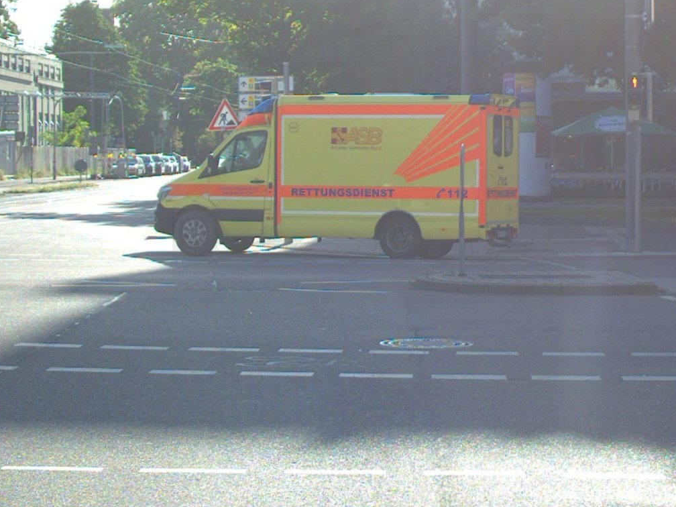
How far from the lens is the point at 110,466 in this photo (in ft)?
38.3

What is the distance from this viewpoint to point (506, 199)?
123 ft

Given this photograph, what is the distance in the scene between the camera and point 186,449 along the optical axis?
1242 centimetres

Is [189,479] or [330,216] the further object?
[330,216]

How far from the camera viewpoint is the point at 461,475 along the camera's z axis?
1136cm

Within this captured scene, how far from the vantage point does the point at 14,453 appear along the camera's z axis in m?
12.2

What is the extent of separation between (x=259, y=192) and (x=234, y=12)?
40542mm

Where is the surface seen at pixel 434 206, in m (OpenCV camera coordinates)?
(1.58, -0.77, 37.78)

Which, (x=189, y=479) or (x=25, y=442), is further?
(x=25, y=442)

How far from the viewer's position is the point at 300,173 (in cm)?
3863

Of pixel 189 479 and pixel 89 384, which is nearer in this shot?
pixel 189 479

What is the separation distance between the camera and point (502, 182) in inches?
1462

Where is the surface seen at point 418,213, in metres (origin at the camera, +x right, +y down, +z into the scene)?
(1.34, -0.65, 37.99)

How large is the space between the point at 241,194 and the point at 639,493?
93.1 ft

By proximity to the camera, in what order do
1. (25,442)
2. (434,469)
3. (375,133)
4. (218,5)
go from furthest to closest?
(218,5)
(375,133)
(25,442)
(434,469)

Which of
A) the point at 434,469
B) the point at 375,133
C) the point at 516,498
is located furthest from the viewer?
the point at 375,133

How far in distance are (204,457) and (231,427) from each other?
50.3 inches

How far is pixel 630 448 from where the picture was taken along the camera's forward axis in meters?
12.6

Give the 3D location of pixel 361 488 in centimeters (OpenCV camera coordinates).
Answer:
(11, 110, 1088)

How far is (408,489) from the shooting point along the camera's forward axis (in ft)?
36.1

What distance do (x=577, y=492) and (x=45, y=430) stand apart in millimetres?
3622

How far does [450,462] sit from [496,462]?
0.81 feet

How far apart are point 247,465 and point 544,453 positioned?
1723mm
